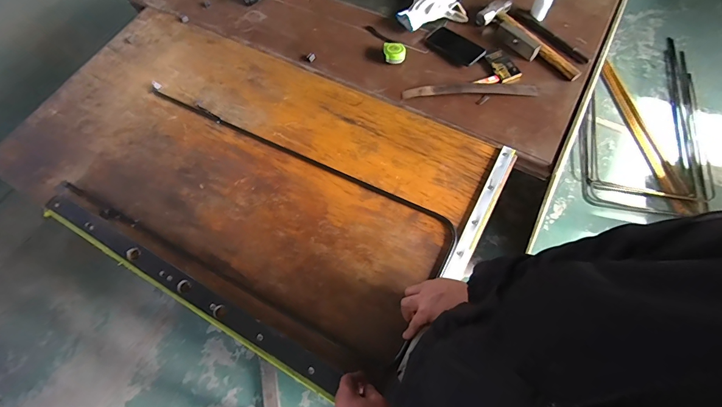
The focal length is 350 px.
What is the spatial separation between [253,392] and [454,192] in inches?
44.16

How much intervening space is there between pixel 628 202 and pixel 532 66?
1012mm

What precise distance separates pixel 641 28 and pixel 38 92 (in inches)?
128.94

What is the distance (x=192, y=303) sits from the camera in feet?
2.375

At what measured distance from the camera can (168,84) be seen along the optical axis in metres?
0.962

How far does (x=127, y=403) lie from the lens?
4.365ft

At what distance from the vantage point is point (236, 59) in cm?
98.9

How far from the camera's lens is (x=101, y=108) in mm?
948

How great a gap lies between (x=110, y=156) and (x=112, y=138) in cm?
5.5

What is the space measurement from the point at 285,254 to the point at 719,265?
0.664 meters

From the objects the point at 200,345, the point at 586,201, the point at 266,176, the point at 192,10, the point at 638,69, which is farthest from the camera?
the point at 638,69

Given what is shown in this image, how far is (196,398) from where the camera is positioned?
4.350 feet

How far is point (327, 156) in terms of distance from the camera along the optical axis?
2.780ft

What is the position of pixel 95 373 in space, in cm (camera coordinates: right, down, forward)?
(-107.2, 68.8, 142.3)

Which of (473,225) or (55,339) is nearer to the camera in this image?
(473,225)

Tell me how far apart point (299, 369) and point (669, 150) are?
190.7 cm

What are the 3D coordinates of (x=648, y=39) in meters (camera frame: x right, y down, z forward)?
(1.546, -0.884, 1.895)

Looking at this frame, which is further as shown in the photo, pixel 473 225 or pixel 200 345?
pixel 200 345

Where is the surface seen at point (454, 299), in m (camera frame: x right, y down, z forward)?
(0.157, 0.161, 0.590)

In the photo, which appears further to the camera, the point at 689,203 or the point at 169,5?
the point at 689,203

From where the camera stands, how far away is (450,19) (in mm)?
983

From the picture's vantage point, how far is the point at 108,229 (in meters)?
0.798

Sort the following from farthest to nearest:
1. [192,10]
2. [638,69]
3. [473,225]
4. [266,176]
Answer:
[638,69] > [192,10] > [266,176] > [473,225]
